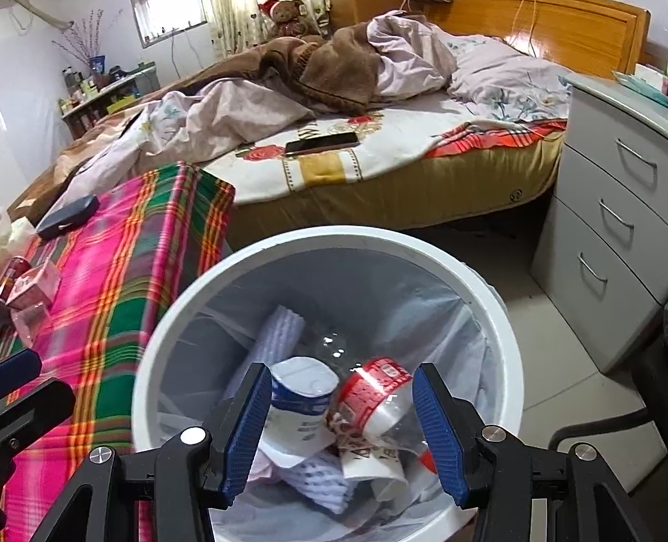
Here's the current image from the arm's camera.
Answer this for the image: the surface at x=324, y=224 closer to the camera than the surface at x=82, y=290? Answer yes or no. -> No.
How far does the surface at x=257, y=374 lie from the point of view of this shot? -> 4.1 inches.
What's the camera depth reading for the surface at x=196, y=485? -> 2.3 inches.
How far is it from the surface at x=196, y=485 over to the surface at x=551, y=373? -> 31.5 inches.
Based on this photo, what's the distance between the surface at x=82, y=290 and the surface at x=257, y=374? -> 11.8 inches.
